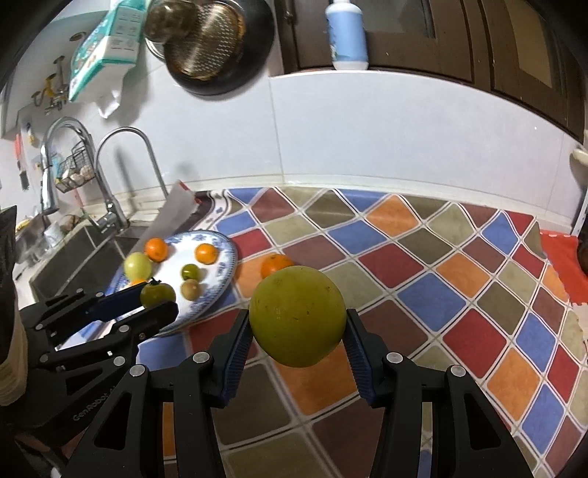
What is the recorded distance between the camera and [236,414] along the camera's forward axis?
0.522 ft

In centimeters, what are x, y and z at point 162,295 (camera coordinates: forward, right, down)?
(14.4, -10.0, 3.2)

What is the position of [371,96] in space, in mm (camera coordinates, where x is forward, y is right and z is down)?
(278, 115, -242)

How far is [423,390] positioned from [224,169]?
0.479 m

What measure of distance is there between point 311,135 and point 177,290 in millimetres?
324

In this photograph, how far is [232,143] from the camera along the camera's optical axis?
39.3 cm

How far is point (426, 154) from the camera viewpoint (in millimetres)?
309

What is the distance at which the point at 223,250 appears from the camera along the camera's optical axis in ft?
1.079

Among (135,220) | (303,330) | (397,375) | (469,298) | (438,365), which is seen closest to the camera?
(397,375)

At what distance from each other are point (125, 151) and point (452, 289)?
797 millimetres

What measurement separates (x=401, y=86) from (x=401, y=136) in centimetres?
8.7

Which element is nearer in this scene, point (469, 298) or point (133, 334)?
point (133, 334)

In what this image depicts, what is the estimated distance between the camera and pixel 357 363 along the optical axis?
0.275 feet

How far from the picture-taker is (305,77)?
282mm

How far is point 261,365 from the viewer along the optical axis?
198 mm

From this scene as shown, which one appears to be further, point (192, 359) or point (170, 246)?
point (170, 246)

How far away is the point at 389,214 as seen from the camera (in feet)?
1.162
